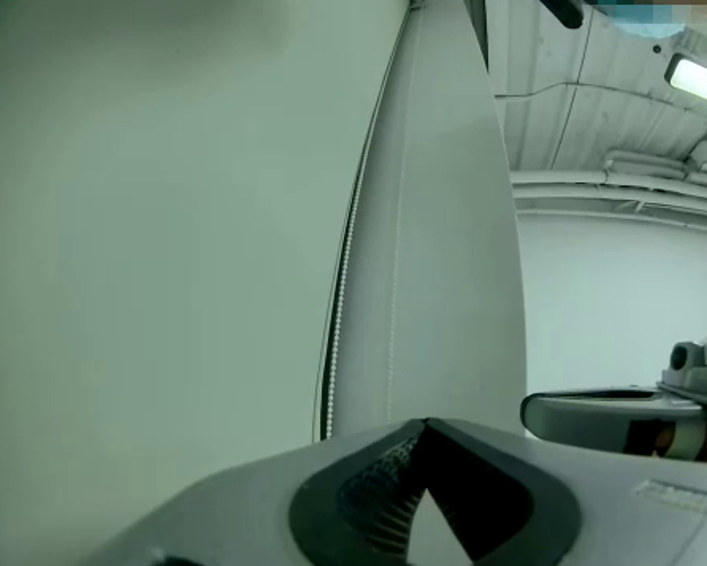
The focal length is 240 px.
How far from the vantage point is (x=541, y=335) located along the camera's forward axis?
1208 millimetres

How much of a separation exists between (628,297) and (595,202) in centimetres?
76.6

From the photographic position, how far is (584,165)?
3.916 ft

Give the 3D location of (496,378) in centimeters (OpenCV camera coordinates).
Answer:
(13.9, 9.4, 19.5)

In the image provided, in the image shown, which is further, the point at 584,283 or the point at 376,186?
the point at 584,283

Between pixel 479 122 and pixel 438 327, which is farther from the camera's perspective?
pixel 479 122

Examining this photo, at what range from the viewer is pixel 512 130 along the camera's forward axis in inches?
47.94

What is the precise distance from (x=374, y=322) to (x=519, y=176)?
1.357 meters

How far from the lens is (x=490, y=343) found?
20.9cm

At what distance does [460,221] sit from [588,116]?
1724 millimetres

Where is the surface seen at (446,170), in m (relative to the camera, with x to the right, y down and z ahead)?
(0.119, -0.158, 0.297)

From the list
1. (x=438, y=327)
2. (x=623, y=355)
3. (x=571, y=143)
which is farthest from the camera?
(x=571, y=143)

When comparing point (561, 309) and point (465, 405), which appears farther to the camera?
point (561, 309)

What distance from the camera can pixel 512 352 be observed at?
0.195m

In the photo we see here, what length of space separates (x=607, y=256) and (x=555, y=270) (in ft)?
1.595

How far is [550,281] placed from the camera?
4.158ft

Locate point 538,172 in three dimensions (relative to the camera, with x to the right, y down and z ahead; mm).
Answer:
(1010, -679, 1054)

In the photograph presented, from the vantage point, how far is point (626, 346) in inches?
35.90

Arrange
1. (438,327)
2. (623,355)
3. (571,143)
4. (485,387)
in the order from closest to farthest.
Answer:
1. (485,387)
2. (438,327)
3. (623,355)
4. (571,143)

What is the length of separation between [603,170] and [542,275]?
826 mm

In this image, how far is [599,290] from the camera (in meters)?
1.106

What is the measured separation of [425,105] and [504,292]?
13.93 inches

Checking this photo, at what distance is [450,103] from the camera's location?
1.106ft
